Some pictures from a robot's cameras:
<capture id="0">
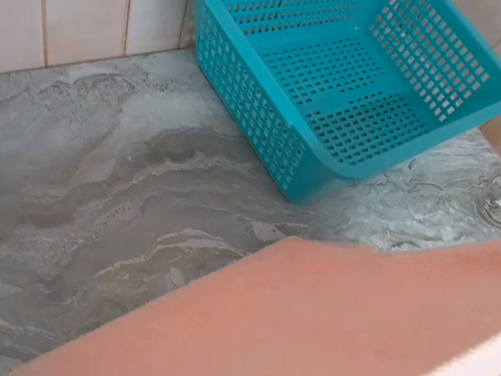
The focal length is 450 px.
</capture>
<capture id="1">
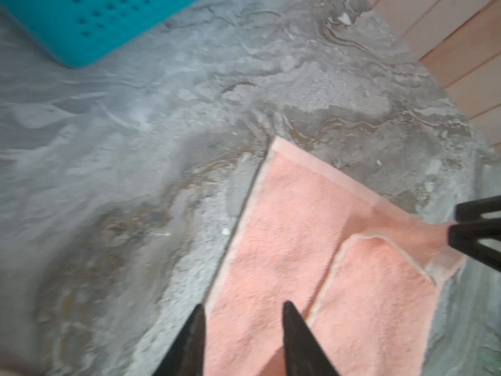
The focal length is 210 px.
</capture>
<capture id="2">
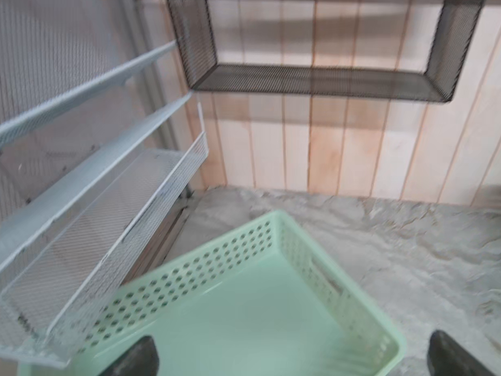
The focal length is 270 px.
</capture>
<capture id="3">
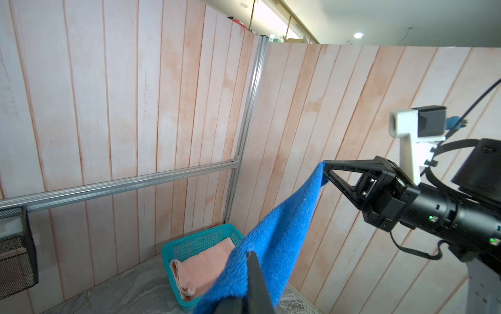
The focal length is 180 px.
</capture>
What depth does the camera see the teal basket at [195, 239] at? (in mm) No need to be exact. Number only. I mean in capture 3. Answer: 795
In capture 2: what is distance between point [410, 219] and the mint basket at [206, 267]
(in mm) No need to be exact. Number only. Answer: 390
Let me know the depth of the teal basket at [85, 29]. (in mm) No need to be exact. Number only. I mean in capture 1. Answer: 140
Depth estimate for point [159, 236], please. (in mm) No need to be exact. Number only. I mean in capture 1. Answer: 159
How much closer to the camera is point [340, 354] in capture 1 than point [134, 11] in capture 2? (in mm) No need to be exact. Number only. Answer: 290
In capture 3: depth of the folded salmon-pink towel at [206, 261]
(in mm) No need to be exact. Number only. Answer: 789
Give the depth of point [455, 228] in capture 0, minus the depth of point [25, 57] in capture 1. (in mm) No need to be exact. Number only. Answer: 363
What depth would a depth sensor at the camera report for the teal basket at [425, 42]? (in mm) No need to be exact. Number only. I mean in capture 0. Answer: 600
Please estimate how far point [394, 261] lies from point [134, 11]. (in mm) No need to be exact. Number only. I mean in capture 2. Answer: 569
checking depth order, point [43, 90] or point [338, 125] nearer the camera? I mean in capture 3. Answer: point [43, 90]
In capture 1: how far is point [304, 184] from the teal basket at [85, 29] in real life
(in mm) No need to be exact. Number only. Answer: 204
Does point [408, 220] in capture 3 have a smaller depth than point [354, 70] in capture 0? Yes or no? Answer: Yes
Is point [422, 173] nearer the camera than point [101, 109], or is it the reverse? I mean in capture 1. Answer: point [101, 109]
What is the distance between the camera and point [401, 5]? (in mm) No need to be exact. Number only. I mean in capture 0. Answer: 614
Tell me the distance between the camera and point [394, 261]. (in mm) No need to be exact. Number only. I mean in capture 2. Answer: 429
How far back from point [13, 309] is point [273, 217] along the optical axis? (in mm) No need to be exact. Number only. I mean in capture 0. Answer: 117
